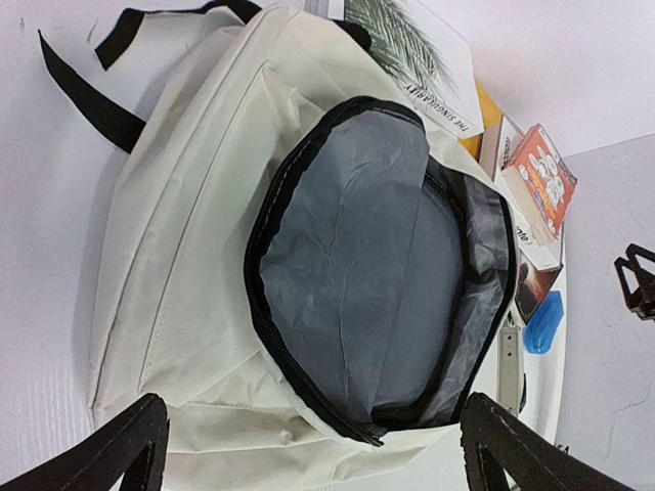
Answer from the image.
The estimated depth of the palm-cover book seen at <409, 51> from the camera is 0.358 m.
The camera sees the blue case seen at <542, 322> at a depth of 0.509 m.
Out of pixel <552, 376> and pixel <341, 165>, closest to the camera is pixel <341, 165>.
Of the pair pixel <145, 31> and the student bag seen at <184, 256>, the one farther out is pixel <145, 31>.
